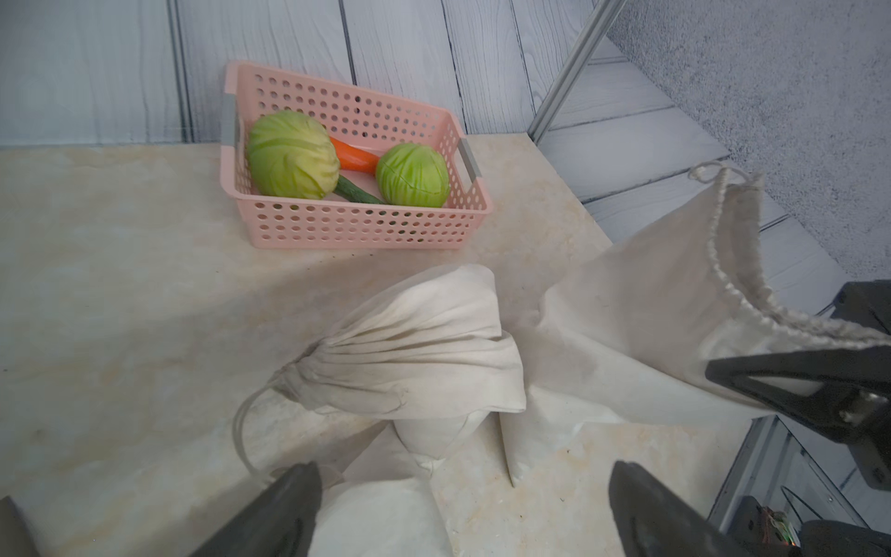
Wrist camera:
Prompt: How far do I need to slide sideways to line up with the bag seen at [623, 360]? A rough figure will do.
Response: 12 cm to the right to line up with the bag seen at [623, 360].

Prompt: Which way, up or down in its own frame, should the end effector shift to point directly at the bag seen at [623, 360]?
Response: For pointing at the bag seen at [623, 360], the required vertical shift in gripper coordinates is down.

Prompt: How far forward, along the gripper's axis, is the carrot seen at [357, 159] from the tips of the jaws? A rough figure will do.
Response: Roughly 40 cm.

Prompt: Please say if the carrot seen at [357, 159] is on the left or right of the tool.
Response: Left, no doubt.

